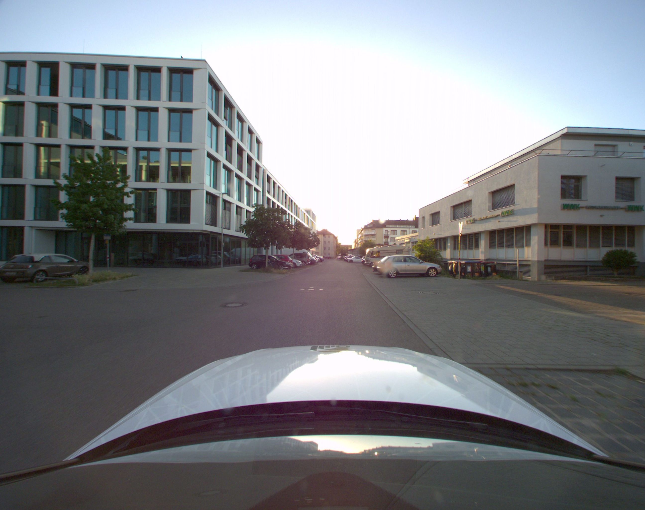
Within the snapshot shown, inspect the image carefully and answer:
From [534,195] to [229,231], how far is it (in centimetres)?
2619

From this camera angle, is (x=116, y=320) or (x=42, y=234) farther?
(x=42, y=234)

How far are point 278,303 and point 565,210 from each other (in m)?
21.2

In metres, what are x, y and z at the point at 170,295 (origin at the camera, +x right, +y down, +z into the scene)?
(-5.93, 1.57, 9.14)

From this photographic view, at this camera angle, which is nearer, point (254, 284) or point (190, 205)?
point (254, 284)

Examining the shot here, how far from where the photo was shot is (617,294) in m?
9.33

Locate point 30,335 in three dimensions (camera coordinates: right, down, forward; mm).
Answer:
(-5718, 1565, 4659)

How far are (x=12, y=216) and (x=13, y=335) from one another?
1013 inches

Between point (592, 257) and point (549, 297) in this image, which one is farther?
point (592, 257)

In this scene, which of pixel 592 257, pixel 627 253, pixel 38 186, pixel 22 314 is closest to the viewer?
pixel 22 314

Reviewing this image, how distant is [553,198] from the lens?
17.1 meters

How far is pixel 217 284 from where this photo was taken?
12.9 m

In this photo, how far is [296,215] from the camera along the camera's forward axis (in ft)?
190

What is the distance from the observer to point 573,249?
1805 cm

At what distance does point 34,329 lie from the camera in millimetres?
5108

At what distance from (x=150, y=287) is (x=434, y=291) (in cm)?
1302

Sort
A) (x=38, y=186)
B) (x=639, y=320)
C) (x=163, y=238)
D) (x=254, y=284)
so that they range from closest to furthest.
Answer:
1. (x=639, y=320)
2. (x=254, y=284)
3. (x=38, y=186)
4. (x=163, y=238)

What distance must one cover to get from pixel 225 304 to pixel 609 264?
2278 centimetres

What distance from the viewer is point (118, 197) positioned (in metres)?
13.9

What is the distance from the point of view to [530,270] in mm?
18645

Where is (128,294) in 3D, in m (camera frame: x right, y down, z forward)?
(-7.65, 1.57, 9.31)

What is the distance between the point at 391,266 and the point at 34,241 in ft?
95.2

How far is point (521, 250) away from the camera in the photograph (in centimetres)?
1948
